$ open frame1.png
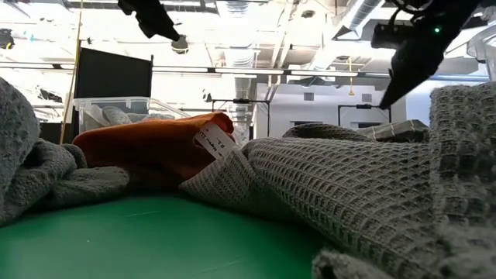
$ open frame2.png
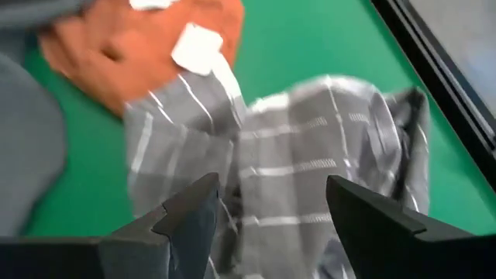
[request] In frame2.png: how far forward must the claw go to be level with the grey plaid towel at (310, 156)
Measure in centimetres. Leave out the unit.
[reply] 4.4
